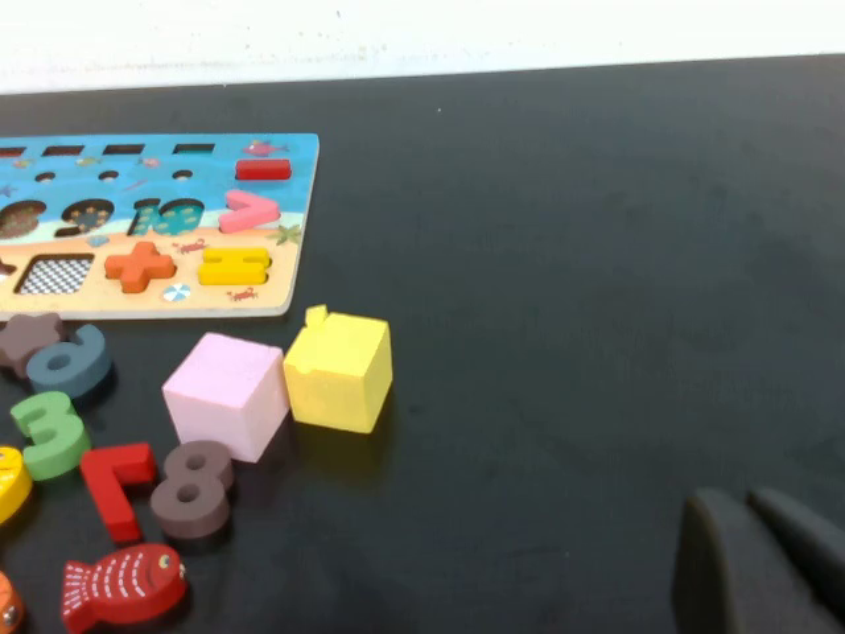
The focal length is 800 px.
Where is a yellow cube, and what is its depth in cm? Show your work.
Location: (341, 373)
Edges: (323, 427), (352, 316)
Span in the image = sqrt((352 - 323)^2 + (427 - 316)^2) = 115 px
Physical span ≈ 5.1 cm
Distance from the camera = focal length * physical span / span in the image = 800 * 5.1 / 115 = 35.5 cm
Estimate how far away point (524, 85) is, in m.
0.62
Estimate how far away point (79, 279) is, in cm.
43.6
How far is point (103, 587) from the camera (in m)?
0.28
